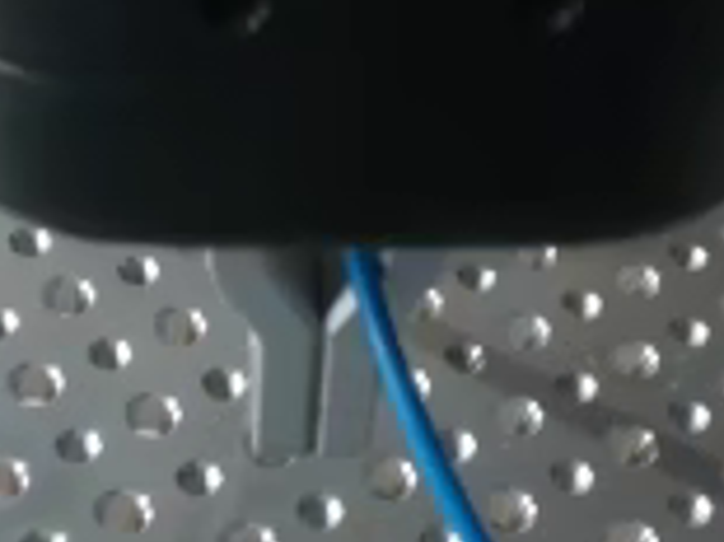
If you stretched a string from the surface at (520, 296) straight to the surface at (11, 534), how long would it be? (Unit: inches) about 4.2 in
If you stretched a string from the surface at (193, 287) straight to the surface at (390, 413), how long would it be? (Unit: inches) about 1.6 in
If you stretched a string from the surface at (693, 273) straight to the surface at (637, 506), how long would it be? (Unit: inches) about 2.3 in
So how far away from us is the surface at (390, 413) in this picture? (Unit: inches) about 9.5 in
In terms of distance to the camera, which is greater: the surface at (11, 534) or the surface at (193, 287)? the surface at (193, 287)
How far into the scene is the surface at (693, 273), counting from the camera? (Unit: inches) about 11.1 in
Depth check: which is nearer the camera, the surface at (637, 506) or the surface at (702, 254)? the surface at (637, 506)
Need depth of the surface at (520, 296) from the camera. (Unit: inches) about 10.5 in
